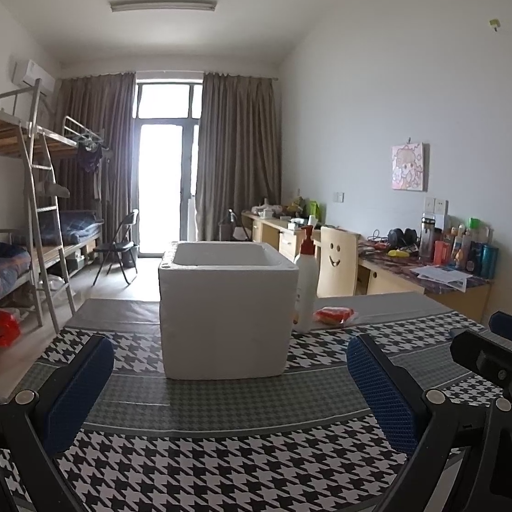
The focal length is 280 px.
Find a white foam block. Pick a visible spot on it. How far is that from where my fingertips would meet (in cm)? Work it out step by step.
Where the fingertips would meet: pixel (228, 328), depth ≈ 13.1 cm
White foam block: pixel (228, 298), depth ≈ 32.3 cm
Forward = object depth - fingertip depth = 32.3 - 13.1 = 19.2 cm
Right of the fingertips ≈ -0.1 cm
Down from the fingertips ≈ 1.6 cm
Distance = sqrt(forward^2 + right^2 + down^2) = sqrt(19.2^2 + (-0.1)^2 + 1.6^2) = 19.3 cm
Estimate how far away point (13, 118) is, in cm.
118.8
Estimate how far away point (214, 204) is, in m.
3.704
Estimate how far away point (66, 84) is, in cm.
300.4
